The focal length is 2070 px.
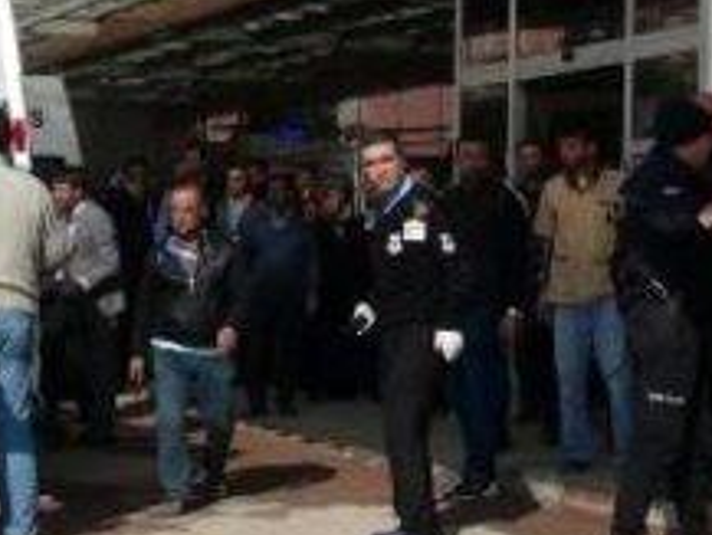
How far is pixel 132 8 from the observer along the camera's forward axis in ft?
65.3

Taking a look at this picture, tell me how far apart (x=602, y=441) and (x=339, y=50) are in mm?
9129

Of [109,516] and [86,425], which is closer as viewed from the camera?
[109,516]

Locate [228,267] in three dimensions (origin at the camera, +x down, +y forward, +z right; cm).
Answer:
(0, 1018, -63)

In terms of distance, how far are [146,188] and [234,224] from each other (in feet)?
4.69

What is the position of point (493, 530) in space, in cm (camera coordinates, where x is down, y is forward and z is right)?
(120, 955, 63)

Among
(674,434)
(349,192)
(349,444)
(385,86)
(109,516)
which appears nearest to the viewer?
(674,434)

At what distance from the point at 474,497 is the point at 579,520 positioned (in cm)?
66

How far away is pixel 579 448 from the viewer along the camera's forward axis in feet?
34.9

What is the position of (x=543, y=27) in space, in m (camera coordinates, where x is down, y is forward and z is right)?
(-1.58, 13.87, 1.23)

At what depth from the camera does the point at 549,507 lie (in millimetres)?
10260

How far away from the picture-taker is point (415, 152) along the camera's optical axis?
59.7 ft

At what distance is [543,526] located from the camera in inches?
381

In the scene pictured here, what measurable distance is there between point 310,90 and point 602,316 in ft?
41.1

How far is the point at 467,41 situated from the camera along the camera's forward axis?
49.6ft

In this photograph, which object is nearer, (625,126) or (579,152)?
(579,152)

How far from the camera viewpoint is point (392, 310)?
28.0 feet

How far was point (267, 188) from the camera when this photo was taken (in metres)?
14.5

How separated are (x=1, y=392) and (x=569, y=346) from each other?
10.7ft

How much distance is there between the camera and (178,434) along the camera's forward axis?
10.0 m

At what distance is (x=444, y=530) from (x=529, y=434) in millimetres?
3496

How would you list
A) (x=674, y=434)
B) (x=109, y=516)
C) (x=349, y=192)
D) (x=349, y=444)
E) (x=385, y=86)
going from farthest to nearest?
(x=385, y=86), (x=349, y=192), (x=349, y=444), (x=109, y=516), (x=674, y=434)

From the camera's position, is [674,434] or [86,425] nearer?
[674,434]
